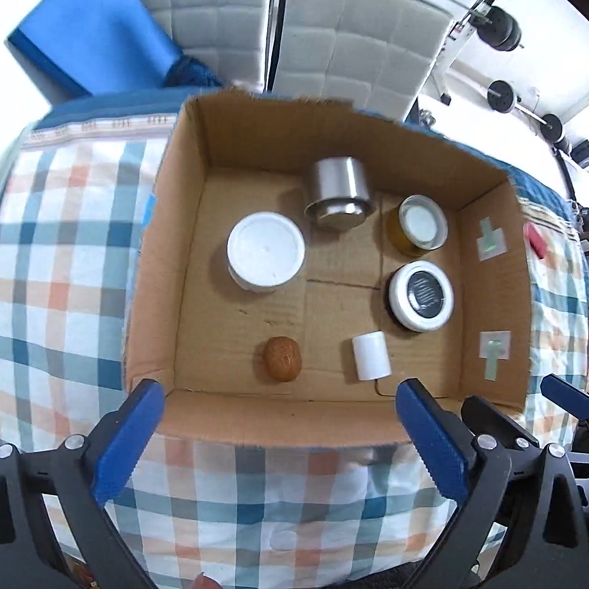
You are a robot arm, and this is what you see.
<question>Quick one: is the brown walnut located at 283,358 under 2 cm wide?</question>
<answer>nope</answer>
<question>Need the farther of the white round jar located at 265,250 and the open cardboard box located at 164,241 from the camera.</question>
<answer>the white round jar</answer>
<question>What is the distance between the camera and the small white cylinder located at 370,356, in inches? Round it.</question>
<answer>10 in</answer>
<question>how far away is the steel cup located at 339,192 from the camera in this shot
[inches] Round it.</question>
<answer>9 in</answer>
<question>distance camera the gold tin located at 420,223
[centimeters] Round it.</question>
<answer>28 cm</answer>
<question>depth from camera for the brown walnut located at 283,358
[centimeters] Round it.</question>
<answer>25 cm</answer>
